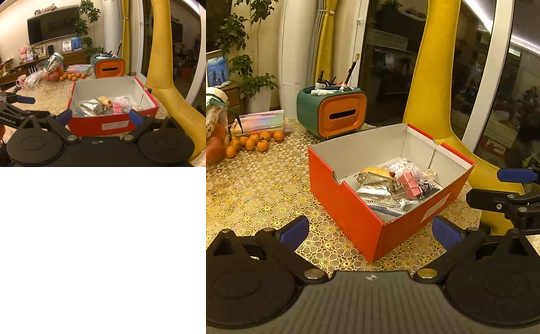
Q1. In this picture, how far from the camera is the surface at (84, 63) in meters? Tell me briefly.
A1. 1.75 m or so.

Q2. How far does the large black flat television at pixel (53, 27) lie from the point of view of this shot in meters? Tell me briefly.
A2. Close to 1.50 m.

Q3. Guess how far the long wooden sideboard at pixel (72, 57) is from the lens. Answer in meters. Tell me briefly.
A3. Depth: 1.67 m.

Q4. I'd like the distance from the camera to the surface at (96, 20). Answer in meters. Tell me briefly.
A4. The surface at (96, 20) sits about 1.50 m away.

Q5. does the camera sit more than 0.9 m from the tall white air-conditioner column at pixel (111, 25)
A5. yep

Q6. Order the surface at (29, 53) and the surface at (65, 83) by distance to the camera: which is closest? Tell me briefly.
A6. Should be the surface at (65, 83).

